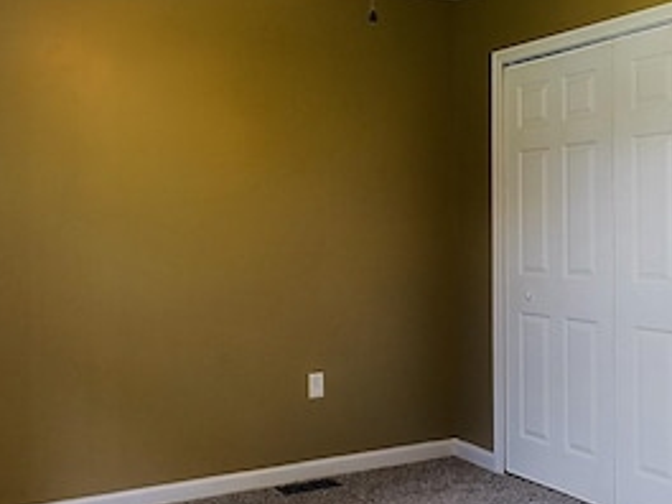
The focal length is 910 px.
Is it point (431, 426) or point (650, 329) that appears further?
point (431, 426)

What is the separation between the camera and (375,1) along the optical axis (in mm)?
4400

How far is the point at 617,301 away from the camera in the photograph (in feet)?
12.0

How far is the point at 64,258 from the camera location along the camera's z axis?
3.82 m

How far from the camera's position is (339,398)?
14.5ft

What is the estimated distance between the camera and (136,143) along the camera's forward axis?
3909 millimetres

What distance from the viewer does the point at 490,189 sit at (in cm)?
437

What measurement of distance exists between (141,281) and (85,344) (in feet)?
1.09

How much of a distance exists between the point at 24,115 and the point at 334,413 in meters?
1.91

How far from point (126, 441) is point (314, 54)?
6.19 feet

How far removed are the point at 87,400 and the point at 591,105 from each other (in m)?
2.40

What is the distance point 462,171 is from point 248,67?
121 centimetres

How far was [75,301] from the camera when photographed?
3841mm

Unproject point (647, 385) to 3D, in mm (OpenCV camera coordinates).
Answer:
(1223, 520, 3519)

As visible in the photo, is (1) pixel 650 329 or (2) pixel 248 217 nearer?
(1) pixel 650 329

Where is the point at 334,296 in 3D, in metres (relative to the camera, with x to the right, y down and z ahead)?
(0.00, 0.20, 4.37)

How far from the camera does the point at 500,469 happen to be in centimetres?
437

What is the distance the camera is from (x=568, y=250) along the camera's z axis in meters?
3.90

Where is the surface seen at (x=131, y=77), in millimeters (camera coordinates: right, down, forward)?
(-849, -738, 3879)

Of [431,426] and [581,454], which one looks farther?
[431,426]

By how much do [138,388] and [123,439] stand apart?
21cm
